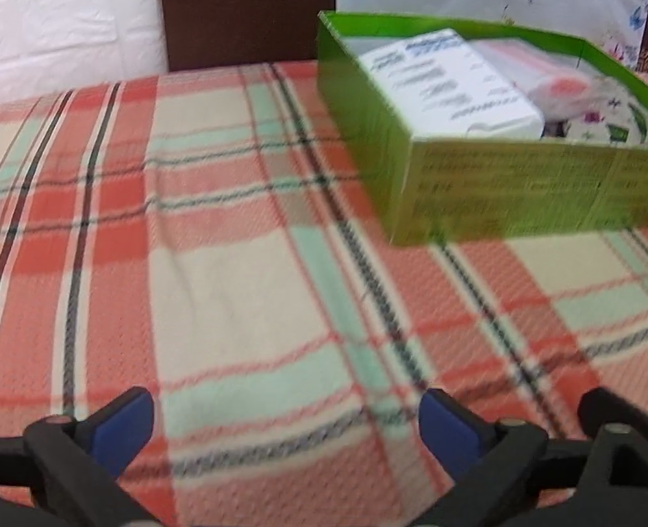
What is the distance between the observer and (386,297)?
227 mm

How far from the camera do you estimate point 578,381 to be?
19.6 cm

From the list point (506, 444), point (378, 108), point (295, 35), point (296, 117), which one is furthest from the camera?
point (295, 35)

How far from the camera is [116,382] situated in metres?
0.185

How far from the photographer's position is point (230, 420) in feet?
0.582

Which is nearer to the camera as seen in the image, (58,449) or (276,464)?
(58,449)

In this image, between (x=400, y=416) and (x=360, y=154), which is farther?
(x=360, y=154)

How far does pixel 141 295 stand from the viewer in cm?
22.0

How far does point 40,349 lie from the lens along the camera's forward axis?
19.3cm

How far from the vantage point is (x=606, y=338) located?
0.710 ft

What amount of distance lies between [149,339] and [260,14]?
0.353 metres

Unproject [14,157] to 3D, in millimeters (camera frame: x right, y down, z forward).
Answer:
(-235, -84, 311)

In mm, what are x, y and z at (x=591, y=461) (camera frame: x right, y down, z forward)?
(52, 37, 76)

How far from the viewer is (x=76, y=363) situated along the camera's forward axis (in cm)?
19.0

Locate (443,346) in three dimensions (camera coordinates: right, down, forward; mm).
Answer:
(53, 36, 208)

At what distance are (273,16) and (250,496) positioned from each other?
42.3 centimetres

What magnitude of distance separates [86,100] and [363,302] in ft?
1.079

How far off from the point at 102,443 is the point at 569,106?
1.148ft

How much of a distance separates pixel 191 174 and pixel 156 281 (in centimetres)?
9.3

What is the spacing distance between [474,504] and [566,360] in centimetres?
16.4

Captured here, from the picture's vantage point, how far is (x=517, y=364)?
0.203 m

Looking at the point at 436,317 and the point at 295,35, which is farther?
the point at 295,35

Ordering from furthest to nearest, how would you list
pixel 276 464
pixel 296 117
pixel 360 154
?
pixel 296 117, pixel 360 154, pixel 276 464
